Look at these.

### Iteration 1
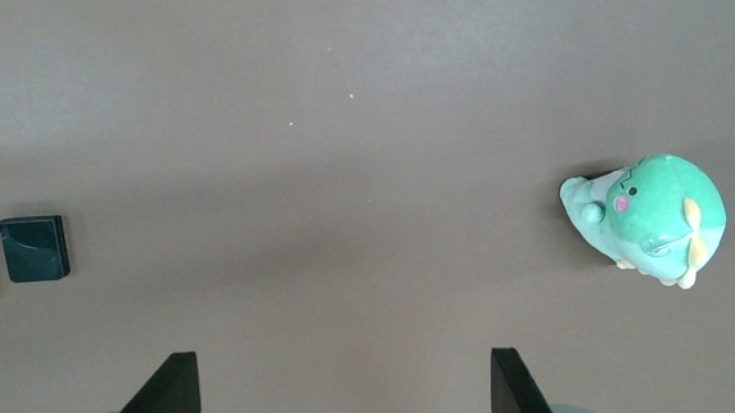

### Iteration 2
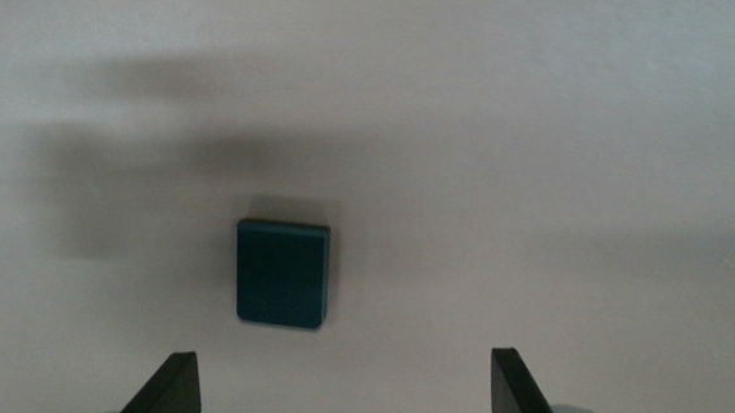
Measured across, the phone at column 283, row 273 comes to 7.0 cm.
